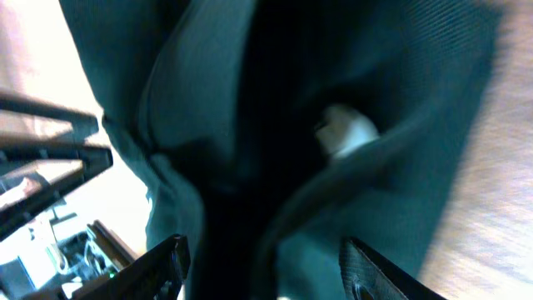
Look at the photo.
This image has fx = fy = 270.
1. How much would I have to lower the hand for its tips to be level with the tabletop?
7.3 cm.
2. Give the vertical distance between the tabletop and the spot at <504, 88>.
0.0 cm.
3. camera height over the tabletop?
13.2 cm.
